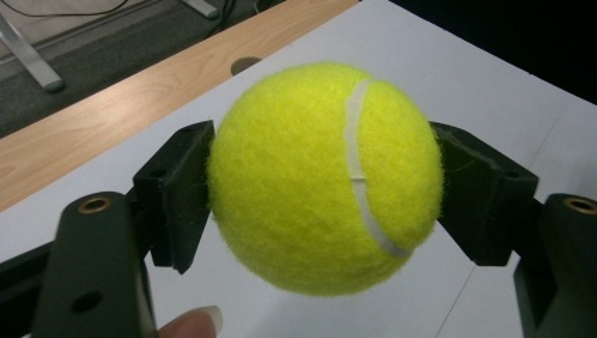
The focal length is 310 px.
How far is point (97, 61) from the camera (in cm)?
135.3
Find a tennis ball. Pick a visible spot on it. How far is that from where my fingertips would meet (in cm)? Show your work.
Where the fingertips would meet: at (312, 155), depth ≈ 10.8 cm
Tennis ball: at (324, 175), depth ≈ 7.4 cm
Forward = object depth - fingertip depth = 7.4 - 10.8 = -3.4 cm
Right of the fingertips ≈ 0.2 cm
Down from the fingertips ≈ 0.6 cm
Distance = √(forward² + right² + down²) = √((-3.4)² + 0.2² + 0.6²) = 3.5 cm
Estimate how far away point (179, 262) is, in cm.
8.3
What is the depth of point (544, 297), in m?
0.067
